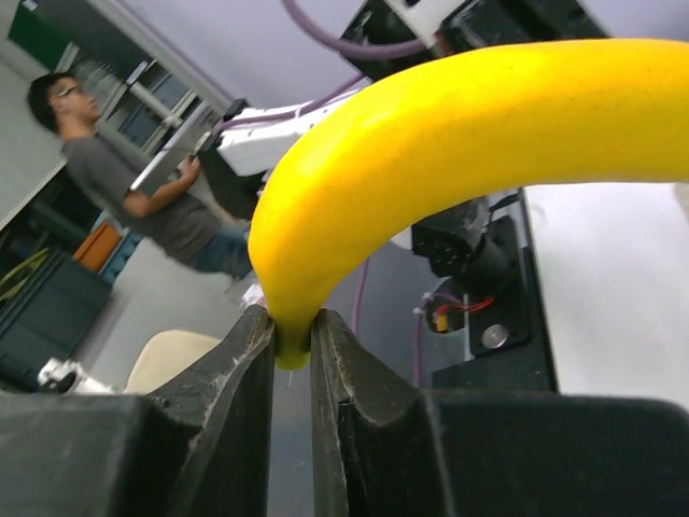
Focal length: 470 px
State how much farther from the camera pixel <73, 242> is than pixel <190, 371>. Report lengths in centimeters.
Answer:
271.2 cm
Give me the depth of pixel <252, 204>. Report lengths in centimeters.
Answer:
56.7 cm
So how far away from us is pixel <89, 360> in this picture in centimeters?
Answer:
209.9 cm
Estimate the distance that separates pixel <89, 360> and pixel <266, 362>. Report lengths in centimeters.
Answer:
237.3 cm
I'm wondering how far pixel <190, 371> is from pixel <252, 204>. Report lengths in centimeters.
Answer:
49.8 cm
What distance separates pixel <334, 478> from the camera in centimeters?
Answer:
6.8 cm
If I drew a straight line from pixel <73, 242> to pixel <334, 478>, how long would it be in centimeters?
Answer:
322.8 cm
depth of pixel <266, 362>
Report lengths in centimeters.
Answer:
10.1 cm
